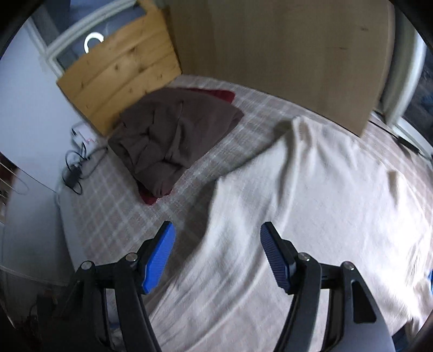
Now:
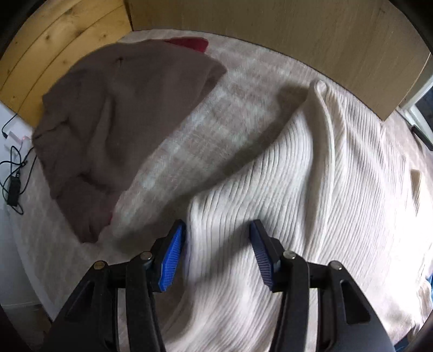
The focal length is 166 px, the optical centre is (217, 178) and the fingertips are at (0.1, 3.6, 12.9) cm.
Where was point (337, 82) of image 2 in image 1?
[320, 114]
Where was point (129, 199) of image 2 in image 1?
[184, 181]
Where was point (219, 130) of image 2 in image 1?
[237, 148]
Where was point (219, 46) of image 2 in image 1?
[242, 96]
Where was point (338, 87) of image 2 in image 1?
[321, 117]
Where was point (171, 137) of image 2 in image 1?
[211, 150]
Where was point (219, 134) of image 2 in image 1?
[237, 150]
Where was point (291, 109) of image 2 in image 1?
[281, 135]
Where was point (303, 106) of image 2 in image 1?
[286, 133]
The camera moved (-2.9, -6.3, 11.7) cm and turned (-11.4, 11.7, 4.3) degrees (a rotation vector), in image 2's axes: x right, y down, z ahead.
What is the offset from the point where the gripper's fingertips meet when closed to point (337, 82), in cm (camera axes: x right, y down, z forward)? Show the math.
Same point in image 1: (320, 114)
Lens distortion: too large to triangulate
Estimated depth ≈ 14.0 cm
Right of the camera ≈ 15.0 cm
Down from the camera ≈ -12.0 cm
From the fingertips = (right, down, depth) - fingertips = (15.0, -12.0, 14.0) - (0.1, 3.6, 12.9) = (14.9, -15.6, 1.1) cm
Between the fingers? no
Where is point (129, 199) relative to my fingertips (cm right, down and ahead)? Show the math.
Same point in image 1: (184, 181)
Lens distortion: large, but it mostly cancels out here
Corrected for the turn = (184, 181) rotated by (11.4, -11.7, -4.3) degrees = (145, 151)
Disparity in y = 151 - 199 = -48 px
Pixels from centre = 151 - 178 = -27 px
Depth = (focal length · move down - pixels from centre · move ahead) / disparity = (166 · (-6.3) - (-27) · 11.7) / (-48) = (-1045.8 - (-315.9)) / (-48) = -729.9 / (-48) = 15.2 cm
Right of the camera ≈ -8.9 cm
Down from the camera ≈ 2.1 cm
From the fingertips = (right, down, depth) - fingertips = (-8.9, 2.1, 15.2) - (0.1, 3.6, 12.9) = (-9.0, -1.5, 2.3) cm
Between the fingers? no
